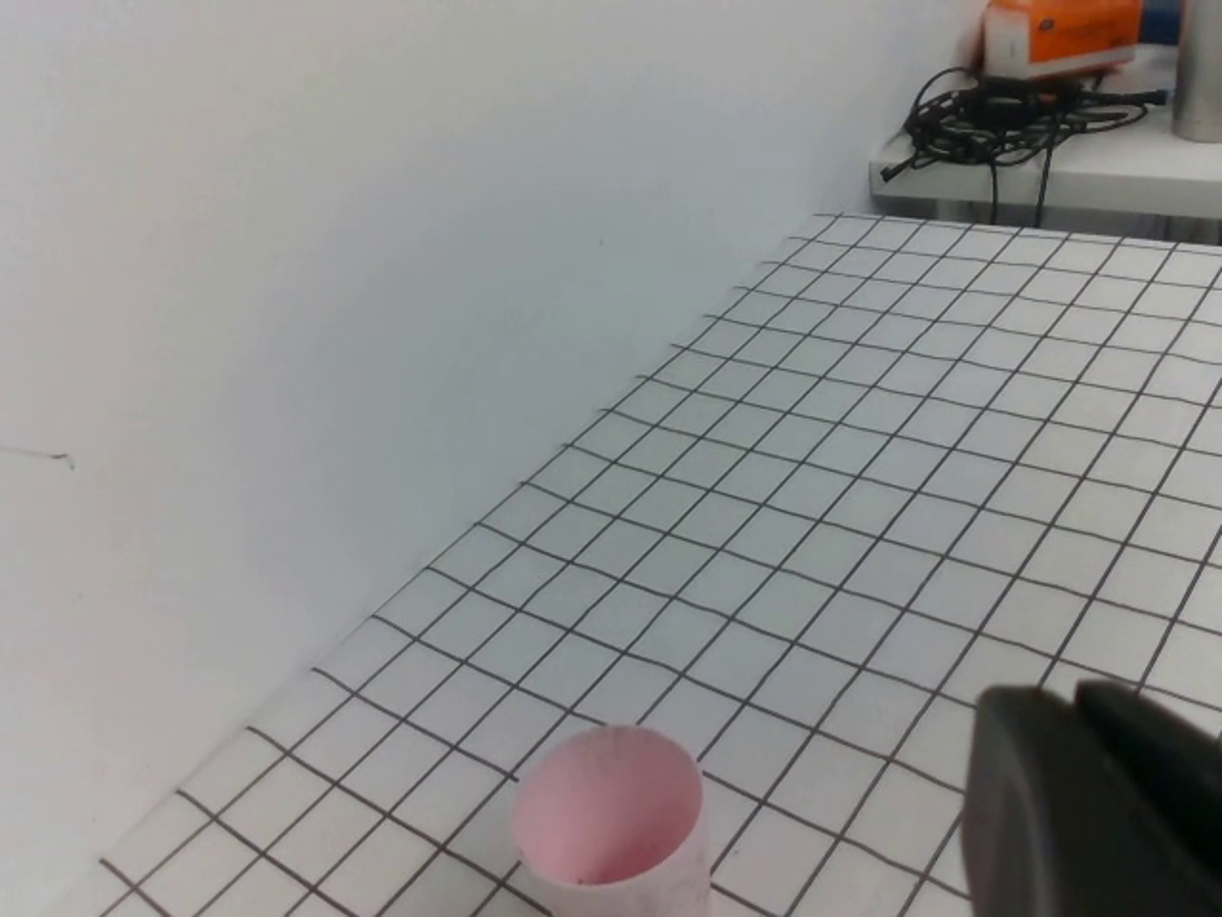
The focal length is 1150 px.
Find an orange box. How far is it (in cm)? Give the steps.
Position in the image: (1060, 29)
Opposite edges: (984, 41), (1137, 41)
Apparent span = 1137 − 984 = 153 px
Real span ≈ 13.8 cm
Depth = focal length × real span / apparent span = 1150 × 13.8 / 153 = 103.7 cm
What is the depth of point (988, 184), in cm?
103.8
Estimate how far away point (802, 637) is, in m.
0.616
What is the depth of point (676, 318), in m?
0.888
